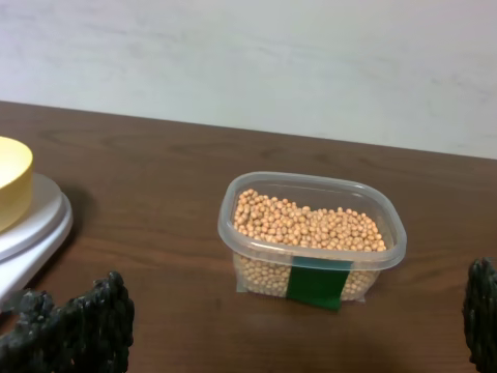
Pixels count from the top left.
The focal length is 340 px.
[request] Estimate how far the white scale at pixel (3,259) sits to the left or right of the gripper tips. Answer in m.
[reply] 0.226 to the left
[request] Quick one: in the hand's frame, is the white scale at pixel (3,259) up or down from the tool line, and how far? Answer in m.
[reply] 0.092 down
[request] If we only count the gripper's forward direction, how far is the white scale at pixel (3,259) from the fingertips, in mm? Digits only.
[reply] 141
